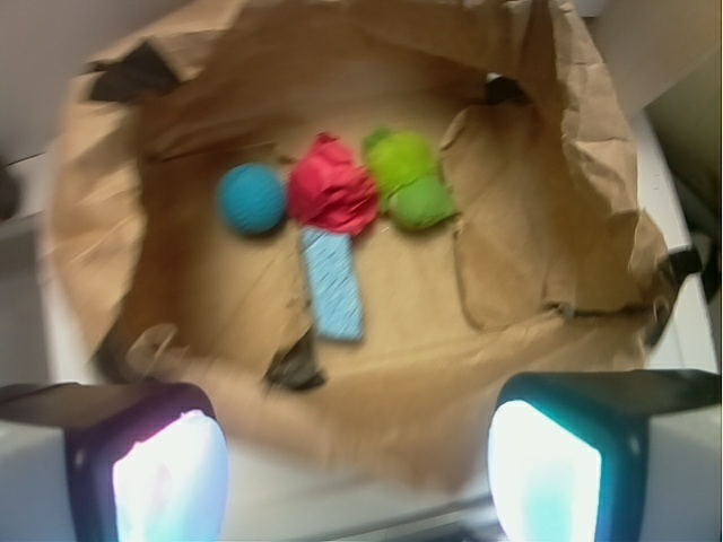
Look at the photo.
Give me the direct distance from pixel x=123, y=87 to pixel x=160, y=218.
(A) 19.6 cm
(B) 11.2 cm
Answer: (B)
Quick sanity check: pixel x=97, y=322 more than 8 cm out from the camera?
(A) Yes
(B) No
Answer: (A)
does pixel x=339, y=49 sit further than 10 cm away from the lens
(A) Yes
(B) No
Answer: (A)
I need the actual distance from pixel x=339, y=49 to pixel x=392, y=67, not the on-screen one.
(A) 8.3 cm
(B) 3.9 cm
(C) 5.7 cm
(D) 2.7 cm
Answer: (B)
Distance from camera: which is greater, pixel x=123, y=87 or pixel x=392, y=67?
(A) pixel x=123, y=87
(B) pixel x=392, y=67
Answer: (B)
